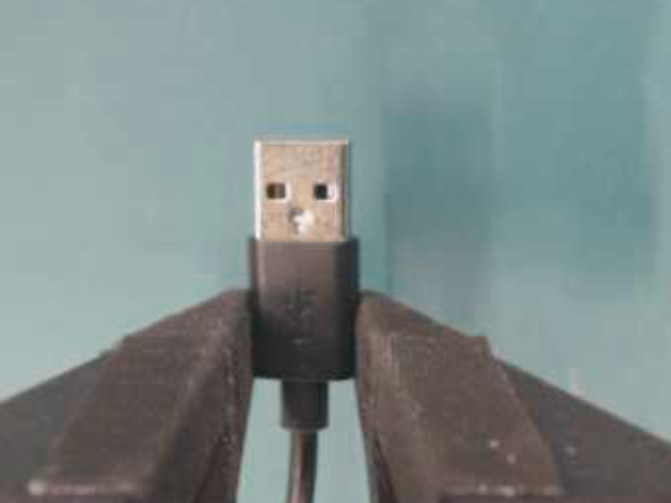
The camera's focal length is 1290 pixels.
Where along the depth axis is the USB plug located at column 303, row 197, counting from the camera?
Around 15.3 cm
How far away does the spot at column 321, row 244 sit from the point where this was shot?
Around 15.4 cm
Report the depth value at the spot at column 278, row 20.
Around 17.2 cm
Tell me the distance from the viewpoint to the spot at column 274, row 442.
Around 18.4 cm
